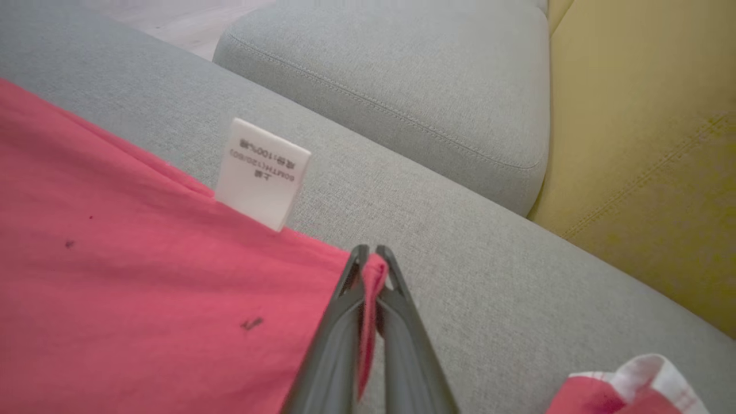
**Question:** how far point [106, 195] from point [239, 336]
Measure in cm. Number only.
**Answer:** 12.3

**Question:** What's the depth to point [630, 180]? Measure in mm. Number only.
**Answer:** 300

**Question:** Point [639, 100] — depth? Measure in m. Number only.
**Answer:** 0.292

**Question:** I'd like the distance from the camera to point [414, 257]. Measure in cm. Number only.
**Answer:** 19.9

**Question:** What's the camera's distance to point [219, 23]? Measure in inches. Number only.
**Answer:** 41.6

